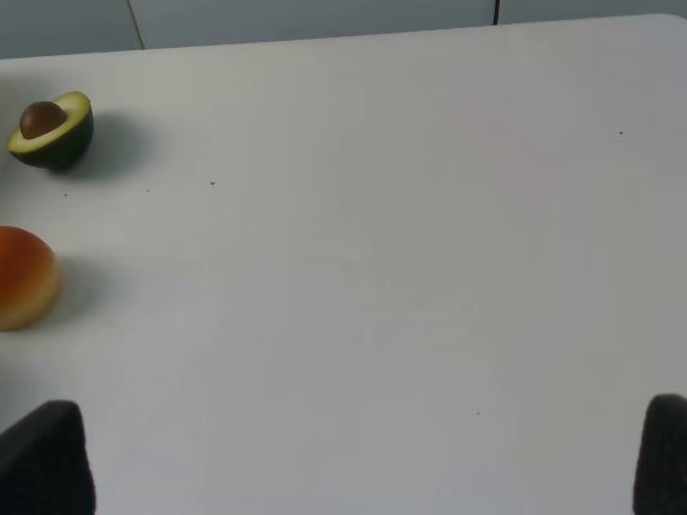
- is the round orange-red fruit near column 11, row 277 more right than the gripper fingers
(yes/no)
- no
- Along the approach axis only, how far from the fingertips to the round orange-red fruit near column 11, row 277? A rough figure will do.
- That'd be 29 cm.
